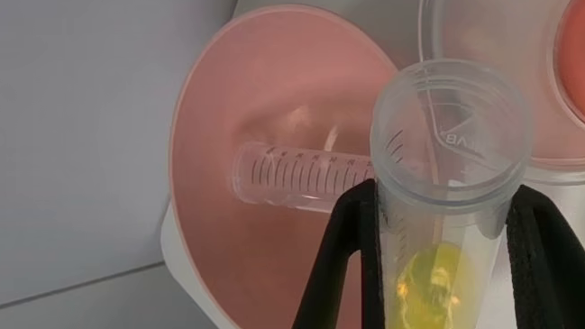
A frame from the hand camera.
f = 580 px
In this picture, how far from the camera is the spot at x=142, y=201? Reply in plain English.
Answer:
0.412 meters from the camera.
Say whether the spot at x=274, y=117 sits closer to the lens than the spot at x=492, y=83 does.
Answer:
no
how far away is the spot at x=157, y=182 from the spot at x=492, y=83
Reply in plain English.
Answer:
approx 0.327 meters
